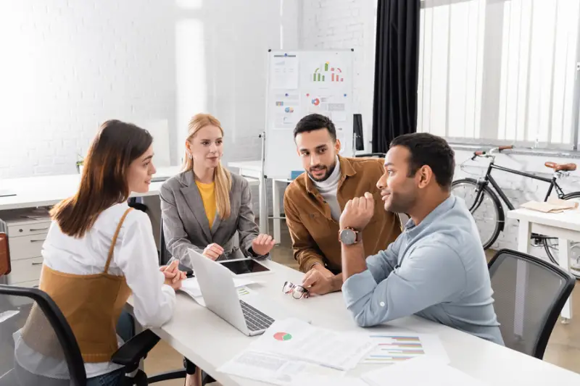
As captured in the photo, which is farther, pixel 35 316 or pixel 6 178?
pixel 6 178

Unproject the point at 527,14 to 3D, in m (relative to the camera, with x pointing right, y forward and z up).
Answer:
(1.94, 4.52, 1.47)

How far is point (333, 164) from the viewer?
92.7 inches

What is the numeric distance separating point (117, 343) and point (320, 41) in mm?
5479

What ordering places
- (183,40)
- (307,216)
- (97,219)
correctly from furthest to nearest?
(183,40), (307,216), (97,219)

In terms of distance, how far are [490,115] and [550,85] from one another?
0.59m

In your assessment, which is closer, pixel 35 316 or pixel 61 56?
pixel 35 316

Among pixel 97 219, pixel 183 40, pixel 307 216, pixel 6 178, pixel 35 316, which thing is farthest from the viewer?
pixel 183 40

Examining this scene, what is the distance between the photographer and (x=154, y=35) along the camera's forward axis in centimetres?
567

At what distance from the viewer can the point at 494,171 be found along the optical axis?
4844mm

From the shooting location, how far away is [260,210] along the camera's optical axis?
514 centimetres

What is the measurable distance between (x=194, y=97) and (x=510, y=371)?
205 inches

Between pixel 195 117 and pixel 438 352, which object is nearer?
pixel 438 352

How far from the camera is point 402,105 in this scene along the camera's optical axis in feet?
18.0

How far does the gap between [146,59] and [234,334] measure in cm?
469

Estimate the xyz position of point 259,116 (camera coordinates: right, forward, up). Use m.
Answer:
(-0.35, 6.47, 0.89)

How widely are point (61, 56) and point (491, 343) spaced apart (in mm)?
4850

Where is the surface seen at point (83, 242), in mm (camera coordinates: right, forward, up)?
(-571, 1523, -138)

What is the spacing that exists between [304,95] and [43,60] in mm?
2486

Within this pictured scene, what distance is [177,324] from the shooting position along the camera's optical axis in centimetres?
158

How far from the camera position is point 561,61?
4355 millimetres

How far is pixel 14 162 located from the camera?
4984 millimetres

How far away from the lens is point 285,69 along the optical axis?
4414 millimetres
